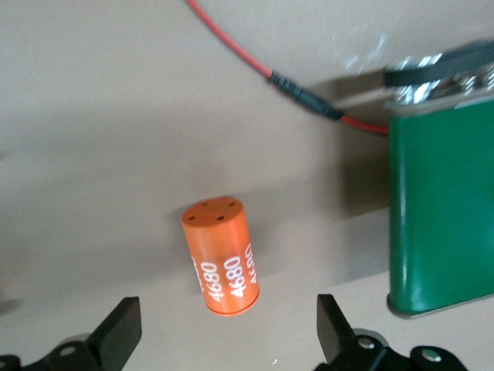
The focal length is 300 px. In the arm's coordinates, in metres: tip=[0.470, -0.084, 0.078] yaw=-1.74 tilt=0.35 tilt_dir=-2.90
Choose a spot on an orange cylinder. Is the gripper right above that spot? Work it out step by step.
Orange cylinder: pixel (214, 223)
Spot straight below the gripper: (224, 254)
Offset right in the image ~ -0.005 m
Offset up in the image ~ 0.023 m
Image right, in the arm's axes = (cos(yaw), sin(yaw)) = (cos(-1.74), sin(-1.74)) = (-0.168, -0.986)
Image up, in the arm's axes = (-sin(yaw), cos(yaw)) = (0.986, -0.168)
Move = offset right * image right + offset up * image up = -0.005 * (-0.168, -0.986) + 0.023 * (0.986, -0.168) = (0.024, 0.001) m
Goal = tip + move = (0.470, -0.084) + (0.024, 0.001) = (0.494, -0.083) m
Distance to move = sqrt(0.024**2 + 0.001**2) = 0.024 m
Lined up (within 0.02 m)? 0.024 >= 0.02, so no
